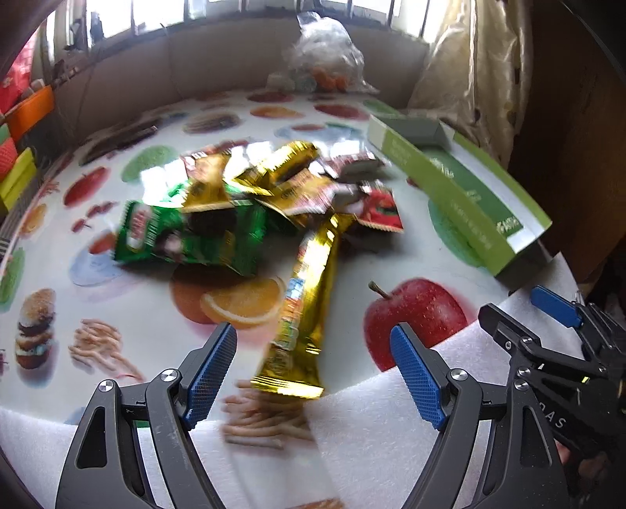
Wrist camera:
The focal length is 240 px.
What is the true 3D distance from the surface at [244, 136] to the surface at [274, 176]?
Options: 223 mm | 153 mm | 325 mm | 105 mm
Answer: 153 mm
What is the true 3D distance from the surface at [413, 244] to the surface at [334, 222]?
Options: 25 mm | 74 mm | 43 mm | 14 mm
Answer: 74 mm
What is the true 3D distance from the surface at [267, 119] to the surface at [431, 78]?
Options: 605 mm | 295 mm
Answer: 605 mm
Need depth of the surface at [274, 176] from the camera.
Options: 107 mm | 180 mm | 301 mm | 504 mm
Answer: 180 mm
